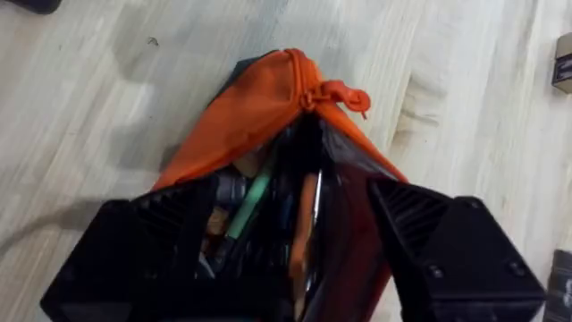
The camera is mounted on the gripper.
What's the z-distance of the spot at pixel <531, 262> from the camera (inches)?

13.7

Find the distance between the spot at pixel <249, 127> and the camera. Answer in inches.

7.9

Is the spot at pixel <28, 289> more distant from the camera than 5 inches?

yes

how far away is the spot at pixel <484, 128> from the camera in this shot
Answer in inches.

13.5

